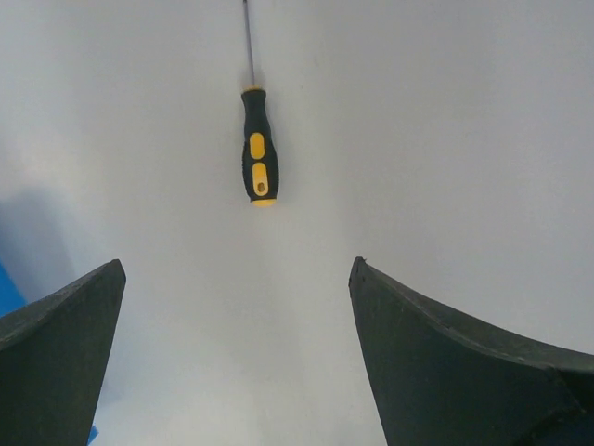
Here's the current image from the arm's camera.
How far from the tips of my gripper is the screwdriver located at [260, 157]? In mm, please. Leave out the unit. 143
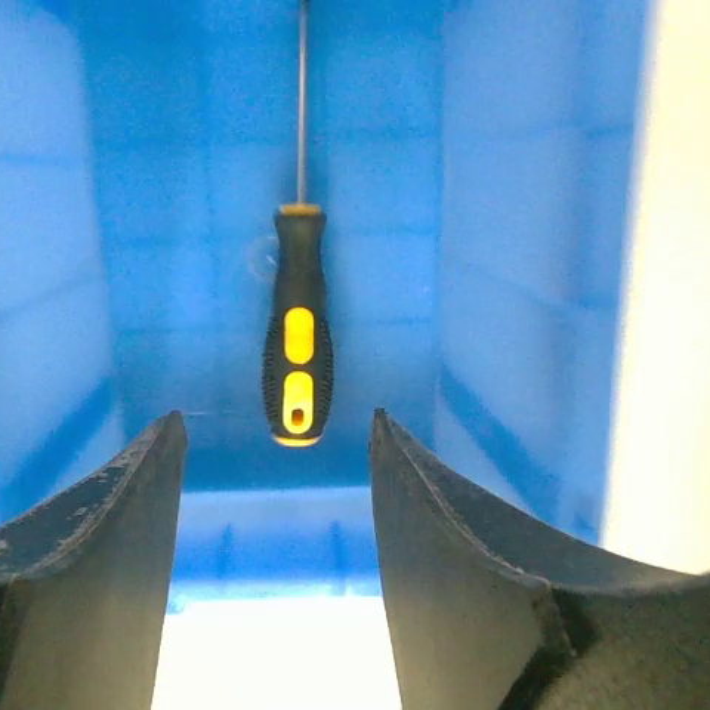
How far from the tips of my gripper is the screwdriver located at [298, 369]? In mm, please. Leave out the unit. 62
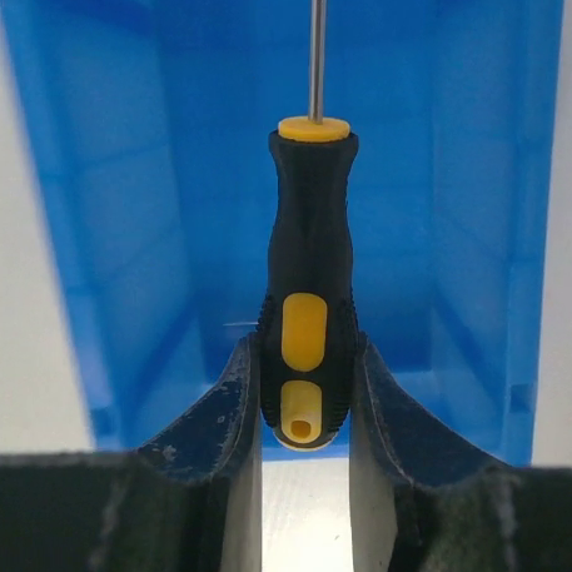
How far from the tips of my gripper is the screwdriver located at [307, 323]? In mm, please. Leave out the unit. 27
